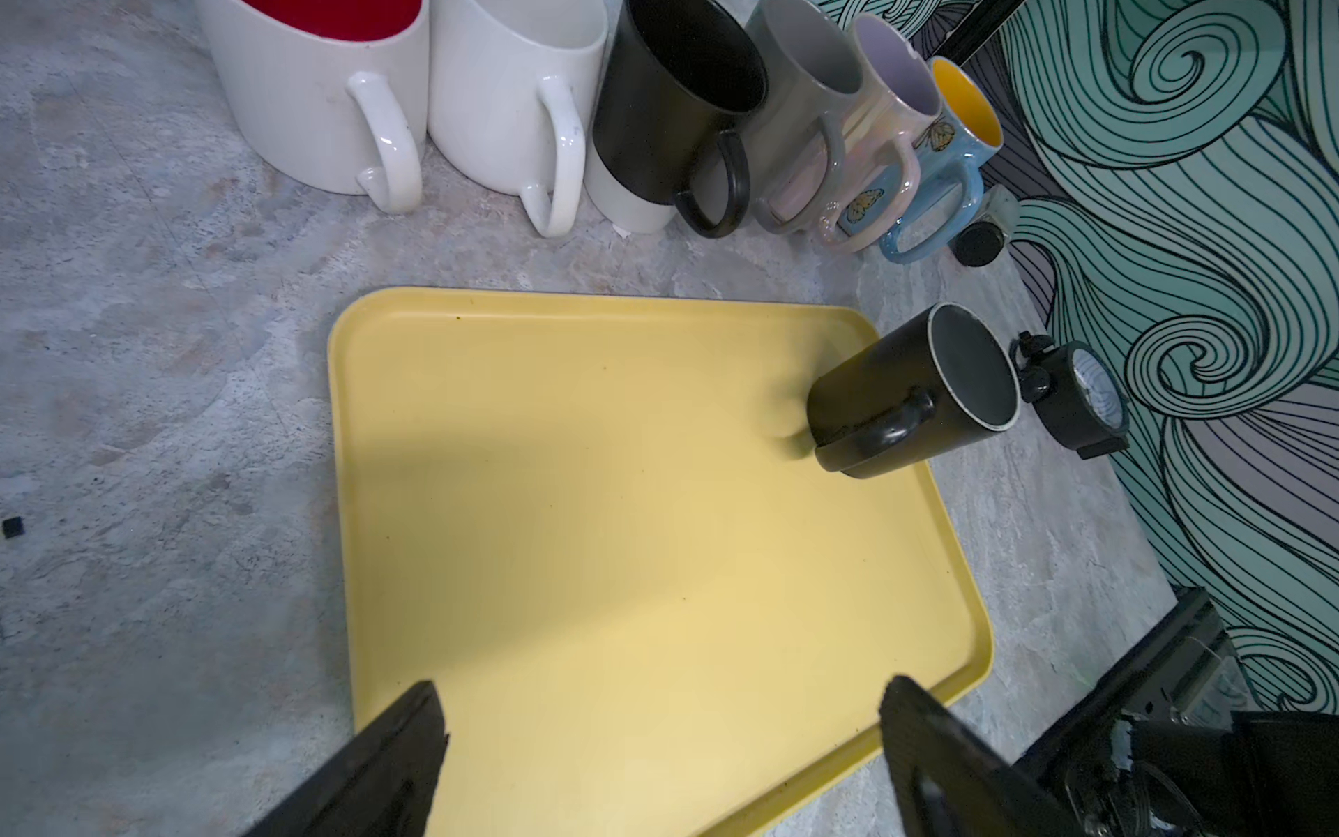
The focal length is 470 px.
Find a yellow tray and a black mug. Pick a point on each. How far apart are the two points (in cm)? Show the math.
Yellow tray: pixel (662, 602), depth ≈ 24.6 cm
Black mug: pixel (923, 396), depth ≈ 26.1 cm
Offset across the image ≈ 17.7 cm
Depth offset = 26.1 - 24.6 = 1.5 cm
Distance = √(offset across the image² + depth offset²) = √(17.7² + 1.5²) = 17.8 cm
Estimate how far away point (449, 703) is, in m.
0.192
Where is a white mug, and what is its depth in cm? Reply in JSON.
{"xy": [328, 100], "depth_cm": 19.3}
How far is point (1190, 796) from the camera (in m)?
0.314
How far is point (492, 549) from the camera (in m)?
0.218
